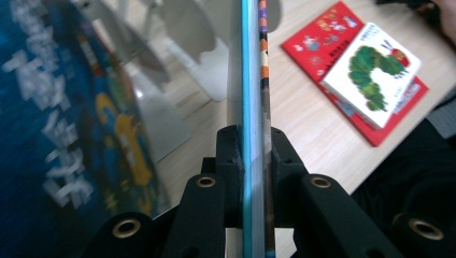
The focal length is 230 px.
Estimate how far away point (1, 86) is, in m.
0.100
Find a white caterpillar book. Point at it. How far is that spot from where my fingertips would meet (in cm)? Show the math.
Where the fingertips would meet: pixel (247, 144), depth ≈ 11.4 cm
White caterpillar book: pixel (368, 79), depth ≈ 41.0 cm
Forward = object depth − fingertip depth = 41.0 − 11.4 = 29.6 cm
Right of the fingertips ≈ 23.9 cm
Down from the fingertips ≈ -9.6 cm
Total distance = √(forward² + right² + down²) = √(29.6² + 23.9² + (-9.6)²) = 39.2 cm
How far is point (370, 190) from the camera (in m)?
0.486
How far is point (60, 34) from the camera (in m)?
0.174
